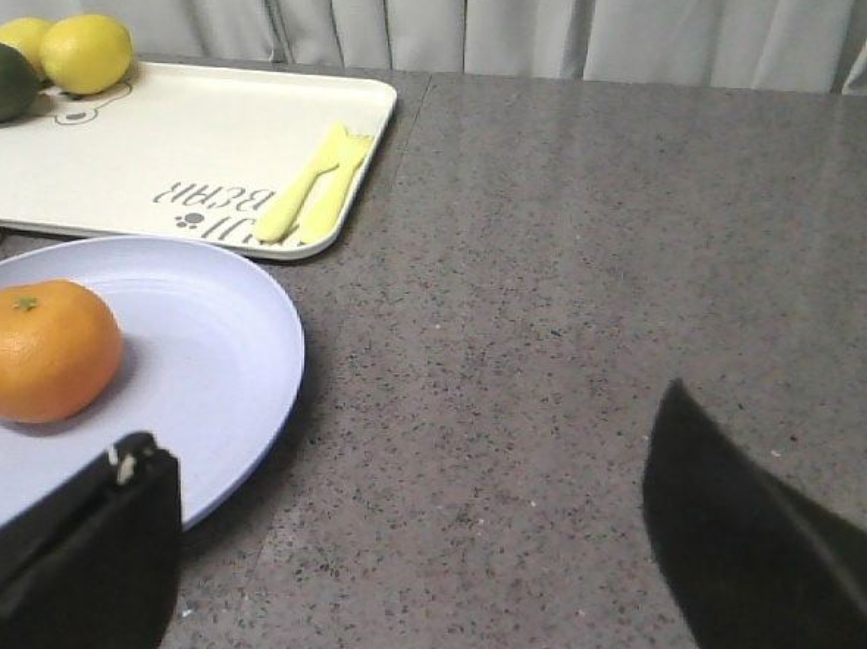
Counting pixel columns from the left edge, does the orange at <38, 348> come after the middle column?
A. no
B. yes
A
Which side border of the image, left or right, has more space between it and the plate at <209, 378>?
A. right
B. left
A
